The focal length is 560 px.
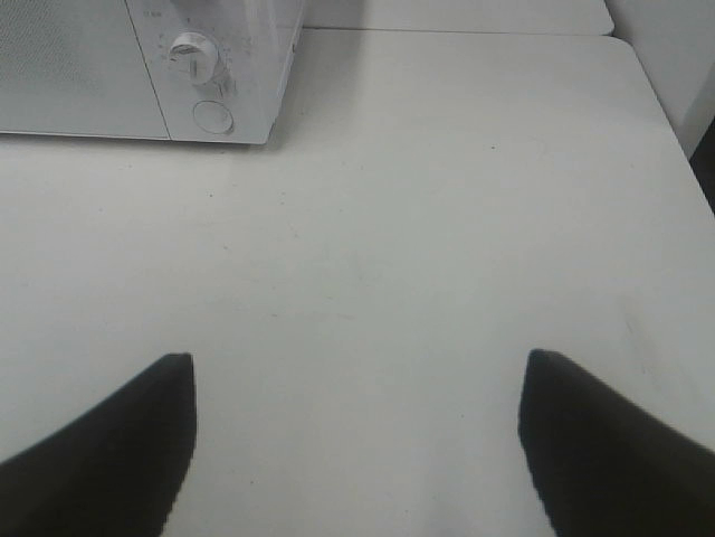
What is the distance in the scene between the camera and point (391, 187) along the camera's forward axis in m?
0.517

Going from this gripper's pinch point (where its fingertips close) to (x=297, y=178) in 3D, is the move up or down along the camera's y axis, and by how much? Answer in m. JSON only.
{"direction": "up", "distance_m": 0.096}

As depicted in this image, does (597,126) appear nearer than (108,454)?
No

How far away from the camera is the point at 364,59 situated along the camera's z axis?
65.7cm

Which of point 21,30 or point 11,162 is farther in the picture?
point 11,162

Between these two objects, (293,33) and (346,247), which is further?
(293,33)

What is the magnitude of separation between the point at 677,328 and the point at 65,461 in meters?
0.442

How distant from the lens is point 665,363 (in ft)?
1.312

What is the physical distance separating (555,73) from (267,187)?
1.182 ft

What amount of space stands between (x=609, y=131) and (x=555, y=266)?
0.200m

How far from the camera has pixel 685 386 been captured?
0.388 metres

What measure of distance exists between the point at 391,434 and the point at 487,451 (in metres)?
0.062

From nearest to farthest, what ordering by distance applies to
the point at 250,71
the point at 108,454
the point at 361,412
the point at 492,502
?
the point at 108,454 < the point at 492,502 < the point at 361,412 < the point at 250,71

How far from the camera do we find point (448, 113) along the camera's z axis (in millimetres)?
589

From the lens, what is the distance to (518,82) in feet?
2.060

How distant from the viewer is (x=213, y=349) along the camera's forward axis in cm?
40.7

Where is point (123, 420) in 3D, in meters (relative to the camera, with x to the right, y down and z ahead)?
(-0.036, 0.027, 0.088)

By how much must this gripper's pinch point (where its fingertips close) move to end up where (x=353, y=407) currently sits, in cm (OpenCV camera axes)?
(-0.3, 7.7, 25.7)

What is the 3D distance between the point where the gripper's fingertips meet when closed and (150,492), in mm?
44

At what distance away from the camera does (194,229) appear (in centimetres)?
48.3

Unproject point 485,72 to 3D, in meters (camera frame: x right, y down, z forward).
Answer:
(0.146, -0.200, 0.641)

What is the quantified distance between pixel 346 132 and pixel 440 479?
34.7 cm

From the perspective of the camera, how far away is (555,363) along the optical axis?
10.9 centimetres

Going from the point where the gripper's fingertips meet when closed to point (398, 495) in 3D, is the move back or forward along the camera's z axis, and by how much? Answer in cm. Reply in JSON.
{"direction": "forward", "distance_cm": 22.1}

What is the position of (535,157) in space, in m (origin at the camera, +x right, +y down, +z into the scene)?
(0.174, -0.088, 0.545)

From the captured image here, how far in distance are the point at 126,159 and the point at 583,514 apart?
21.07 inches

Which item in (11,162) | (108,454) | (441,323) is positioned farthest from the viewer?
(11,162)
